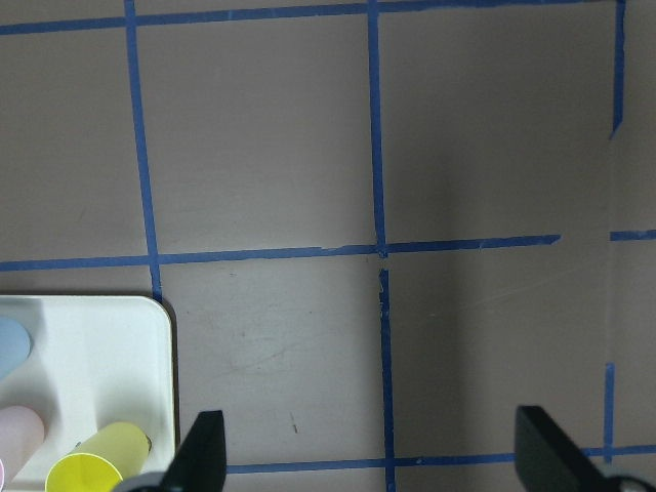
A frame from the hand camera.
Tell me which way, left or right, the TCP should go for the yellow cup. left
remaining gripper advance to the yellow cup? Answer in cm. 27.2
